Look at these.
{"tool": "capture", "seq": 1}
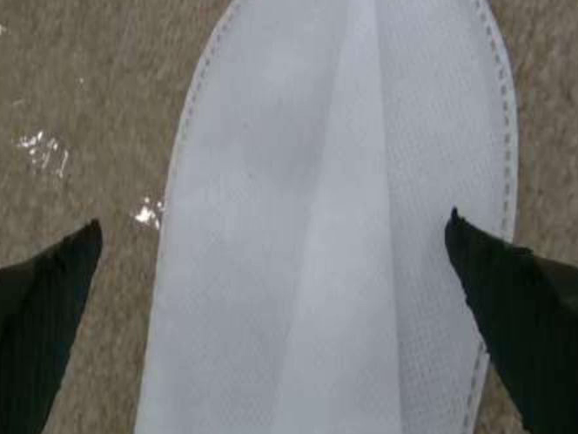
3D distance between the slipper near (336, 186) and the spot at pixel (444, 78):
3.9 centimeters
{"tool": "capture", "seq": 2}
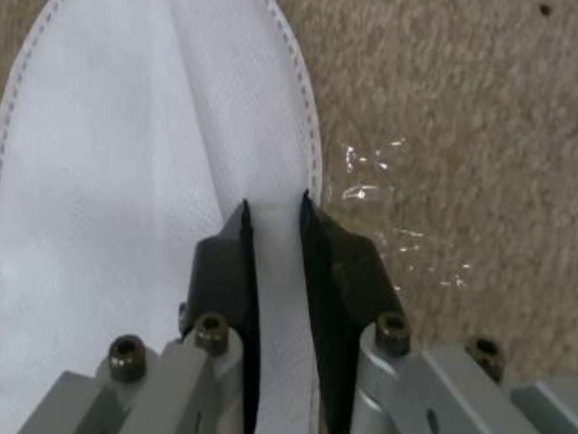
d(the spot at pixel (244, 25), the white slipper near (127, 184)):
6.0 centimeters
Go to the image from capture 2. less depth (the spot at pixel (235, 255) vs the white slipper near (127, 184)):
The spot at pixel (235, 255)
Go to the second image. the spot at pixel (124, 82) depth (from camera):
15.2 centimeters
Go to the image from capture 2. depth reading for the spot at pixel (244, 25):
15.2 centimeters
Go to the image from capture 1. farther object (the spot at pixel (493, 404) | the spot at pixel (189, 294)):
The spot at pixel (189, 294)
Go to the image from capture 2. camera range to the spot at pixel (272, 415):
13.7 centimeters
